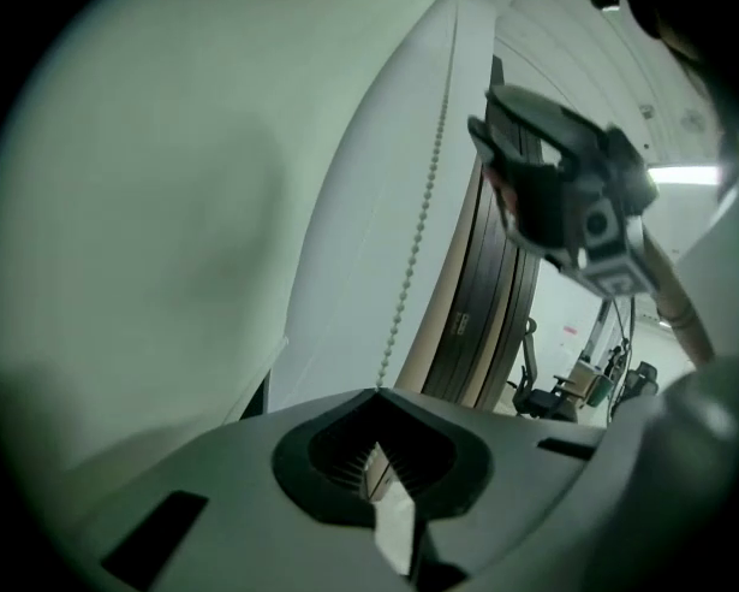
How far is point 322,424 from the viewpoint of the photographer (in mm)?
64

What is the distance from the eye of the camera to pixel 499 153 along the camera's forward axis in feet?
0.340

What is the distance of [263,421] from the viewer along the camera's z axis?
59 mm

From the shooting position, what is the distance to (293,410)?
0.069 m

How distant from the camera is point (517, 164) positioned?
9.7cm

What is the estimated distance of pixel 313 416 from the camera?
0.067 metres

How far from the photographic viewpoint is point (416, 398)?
0.082 m

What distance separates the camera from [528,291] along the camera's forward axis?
530 mm

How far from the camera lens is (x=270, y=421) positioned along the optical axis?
0.060 metres

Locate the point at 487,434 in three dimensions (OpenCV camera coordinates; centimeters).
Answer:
(4.3, 5.1, 4.9)
